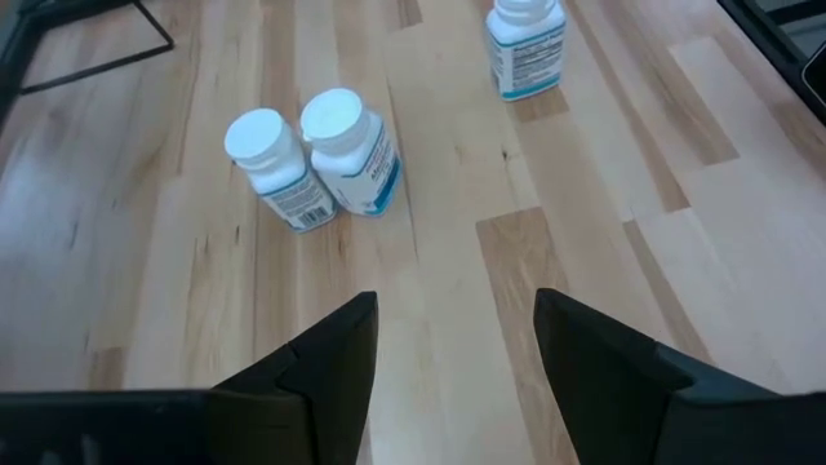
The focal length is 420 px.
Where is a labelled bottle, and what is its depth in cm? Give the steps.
Position in the image: (356, 162)
Edges: (324, 92), (380, 215)
Apparent size = √((380 − 324)² + (215 − 92)²) = 135 px
Physical size ≈ 9.1 cm
Distance = focal length × physical size / apparent size = 420 × 9.1 / 135 = 28.3 cm
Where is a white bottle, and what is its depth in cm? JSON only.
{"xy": [262, 144], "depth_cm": 24.8}
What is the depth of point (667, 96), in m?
0.300
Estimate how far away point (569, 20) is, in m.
0.356
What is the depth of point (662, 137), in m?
0.286
